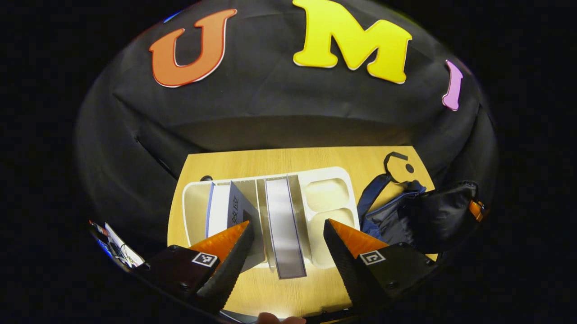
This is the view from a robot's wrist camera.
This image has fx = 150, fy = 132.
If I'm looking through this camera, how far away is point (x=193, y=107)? About 32.7 cm.
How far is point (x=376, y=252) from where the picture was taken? About 6.2 cm.
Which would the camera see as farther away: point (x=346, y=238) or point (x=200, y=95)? Point (x=200, y=95).
